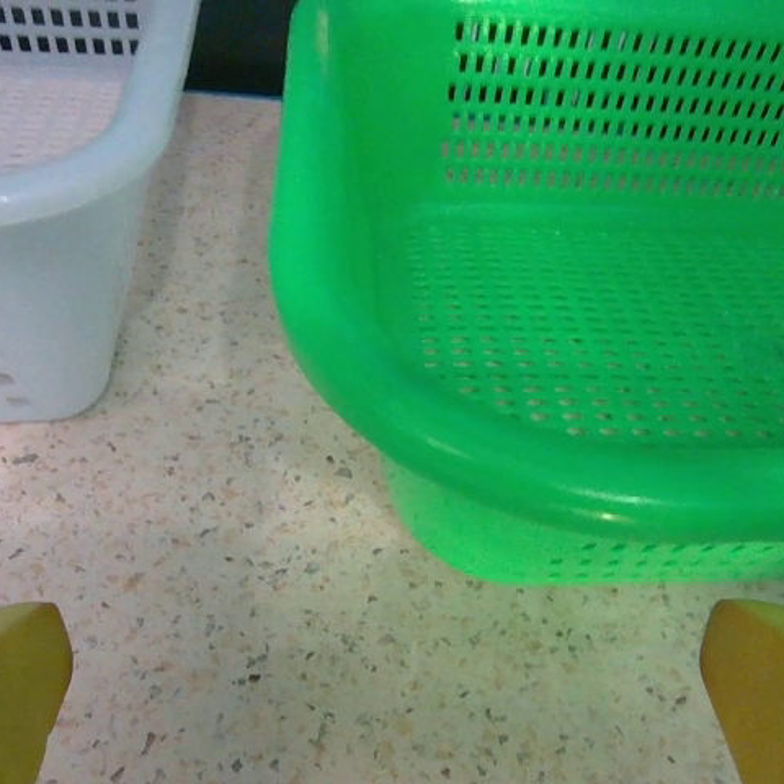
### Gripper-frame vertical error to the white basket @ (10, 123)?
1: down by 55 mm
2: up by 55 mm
2

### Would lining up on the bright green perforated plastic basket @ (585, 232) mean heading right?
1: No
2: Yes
2

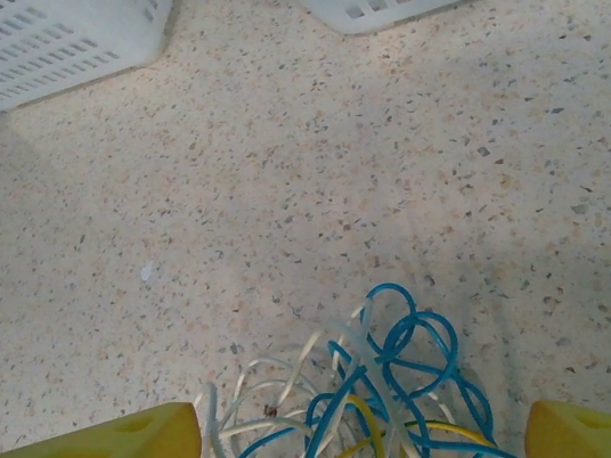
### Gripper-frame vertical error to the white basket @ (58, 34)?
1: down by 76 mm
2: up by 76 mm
2

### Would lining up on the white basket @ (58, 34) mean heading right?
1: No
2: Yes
1

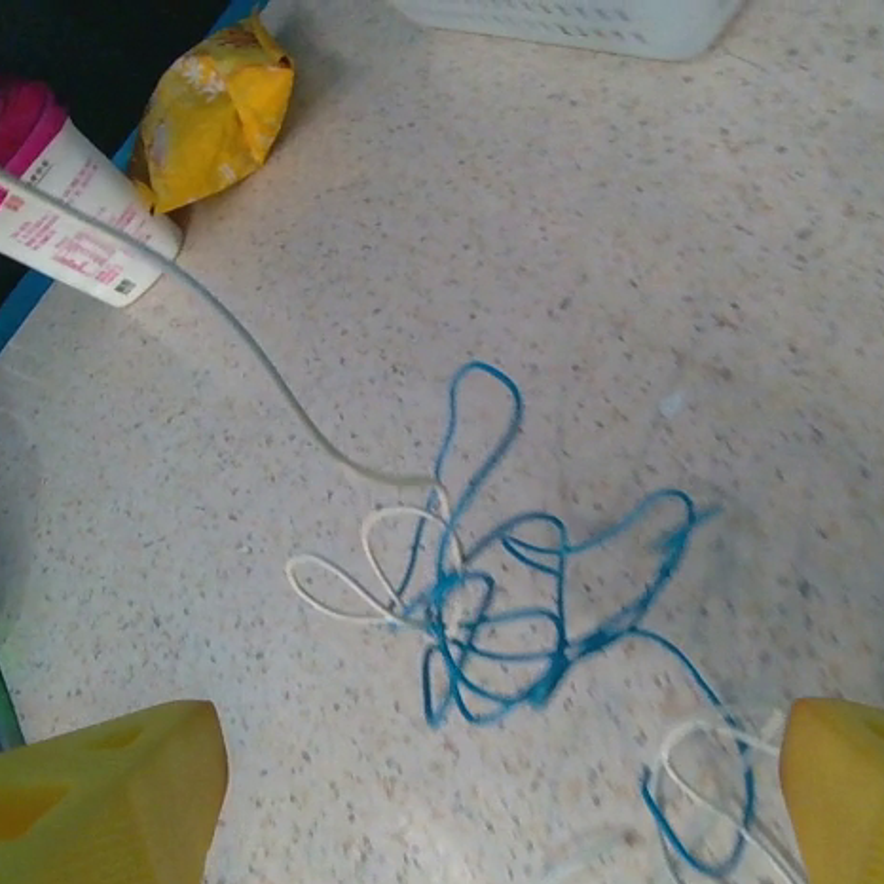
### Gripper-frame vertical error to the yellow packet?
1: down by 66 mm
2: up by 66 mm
2

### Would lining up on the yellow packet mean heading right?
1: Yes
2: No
2

